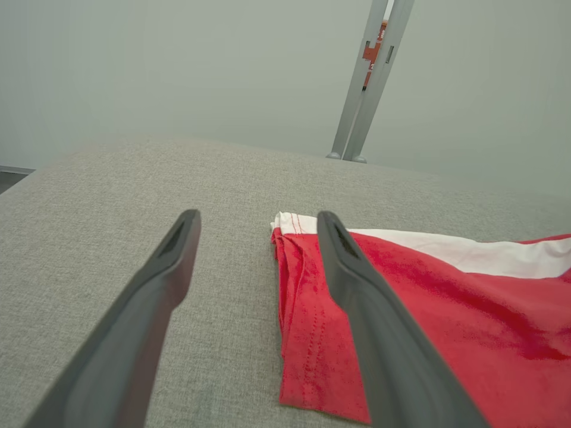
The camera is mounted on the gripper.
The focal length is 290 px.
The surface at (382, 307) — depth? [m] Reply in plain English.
In this image, the depth of the surface at (382, 307) is roughly 0.073m.
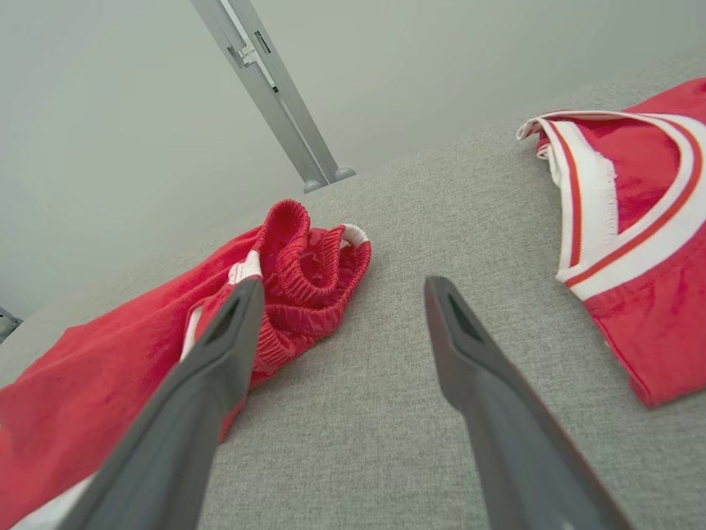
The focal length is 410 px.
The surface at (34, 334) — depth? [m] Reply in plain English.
In this image, the depth of the surface at (34, 334) is roughly 0.500m.
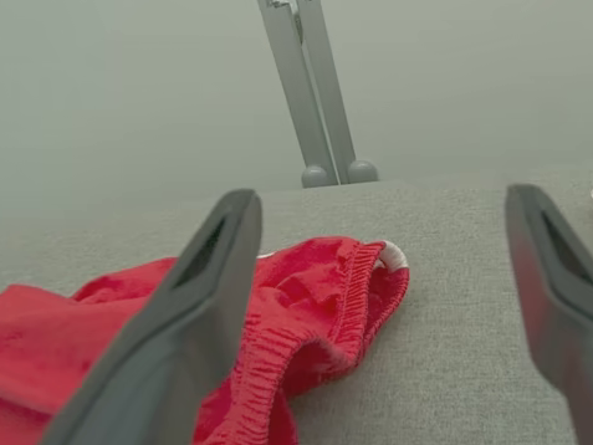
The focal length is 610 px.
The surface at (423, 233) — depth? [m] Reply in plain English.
In this image, the depth of the surface at (423, 233) is roughly 0.403m.
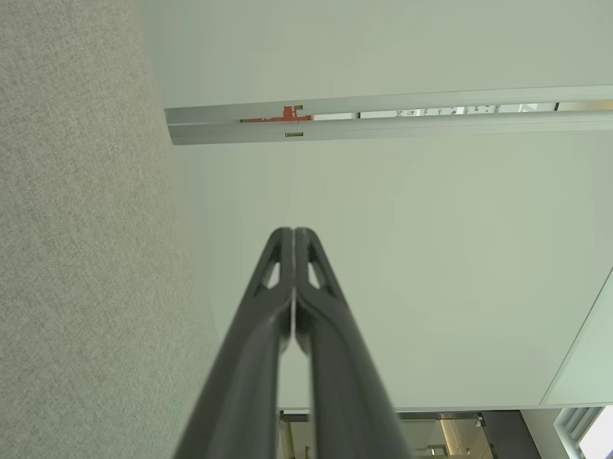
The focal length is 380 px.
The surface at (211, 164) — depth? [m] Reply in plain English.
In this image, the depth of the surface at (211, 164) is roughly 0.774m.
